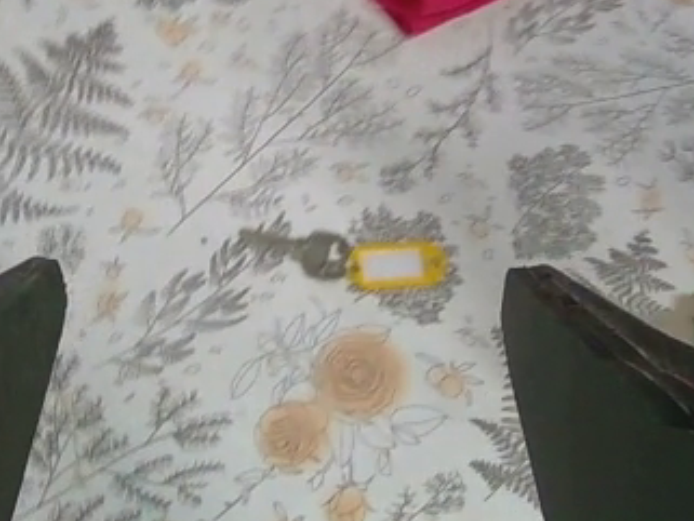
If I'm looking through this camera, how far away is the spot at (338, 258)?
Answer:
It's roughly 404 millimeters from the lens.
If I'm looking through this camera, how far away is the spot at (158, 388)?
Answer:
It's roughly 368 millimeters from the lens.
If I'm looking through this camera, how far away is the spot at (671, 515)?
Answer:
It's roughly 91 millimeters from the lens.
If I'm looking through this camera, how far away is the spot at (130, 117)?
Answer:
It's roughly 410 millimeters from the lens.
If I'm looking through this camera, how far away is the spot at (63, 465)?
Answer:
It's roughly 350 millimeters from the lens.
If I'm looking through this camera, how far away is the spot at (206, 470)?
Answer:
It's roughly 360 millimeters from the lens.
